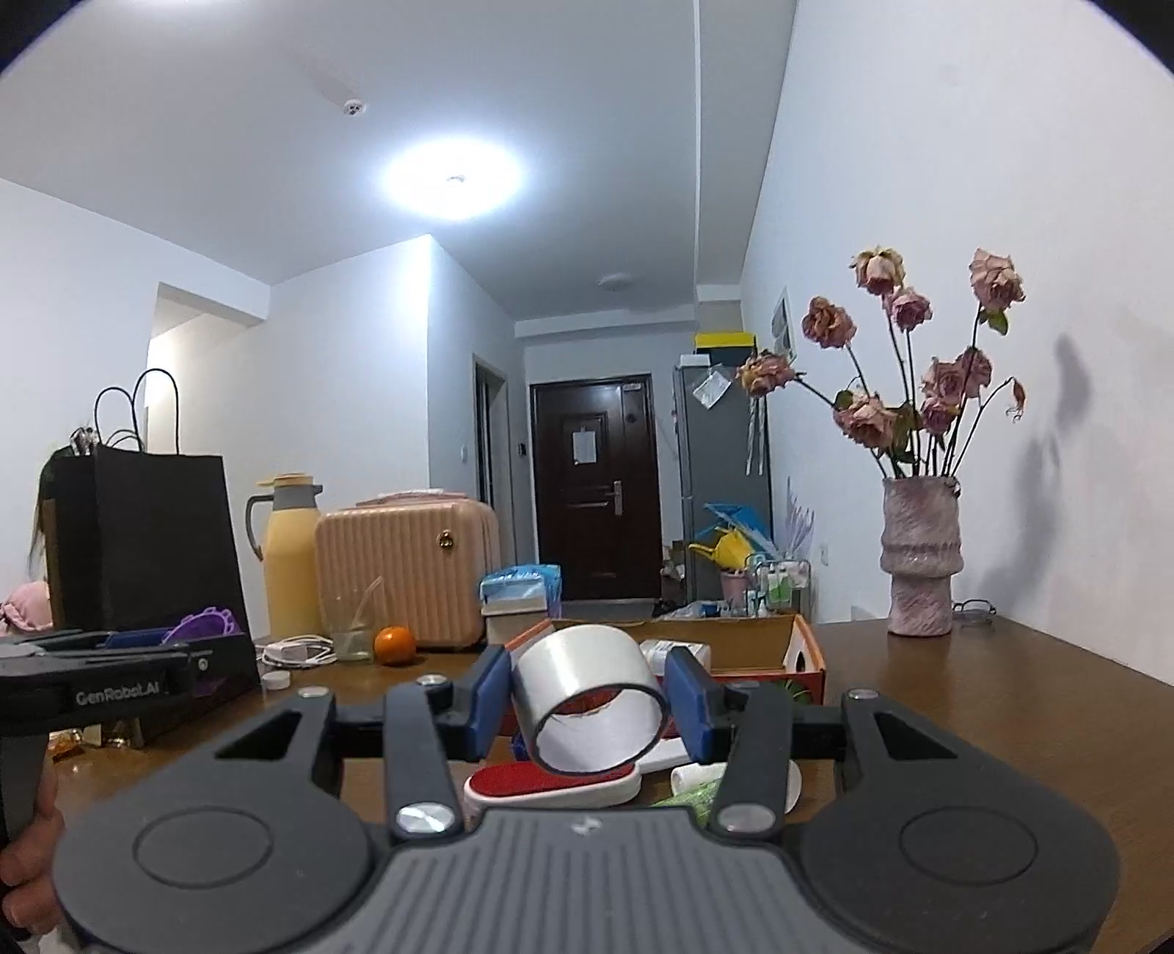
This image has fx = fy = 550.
To get to the tape roll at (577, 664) in this view, which way must the vase slide, left or right?
A: right
B: left
B
Is the tape roll wider than 2 inches in width?
A: Yes
B: No
B
Is the vase farther from or closer to the camera than the tape roll? State which.
A: farther
B: closer
A
